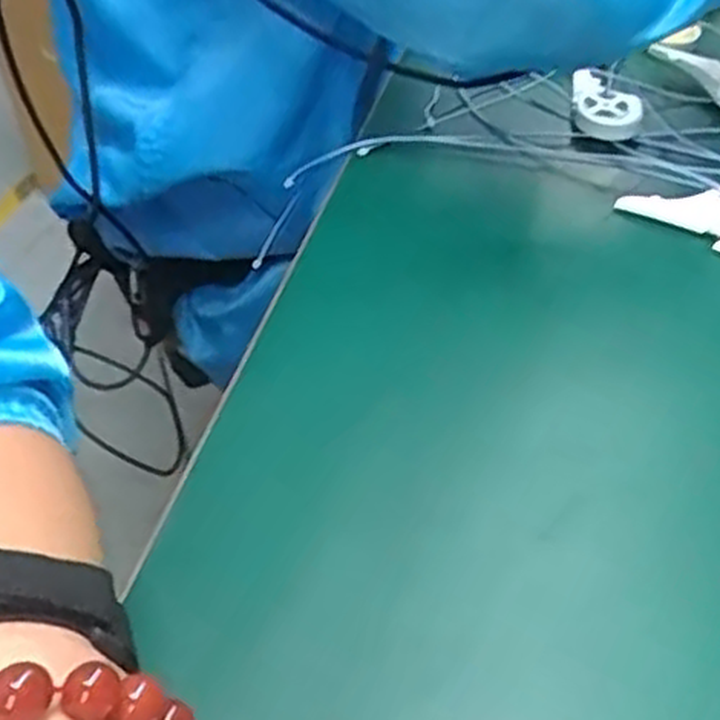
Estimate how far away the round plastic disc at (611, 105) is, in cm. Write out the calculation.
Edges: (598, 69), (598, 140)
True size ~ 4.7 cm
Size in pixels = 140 - 69 = 71 px
Focal length ~ 900 px
Depth = focal length * true size / size in pixels = 900 * 4.7 / 71 = 59.6 cm
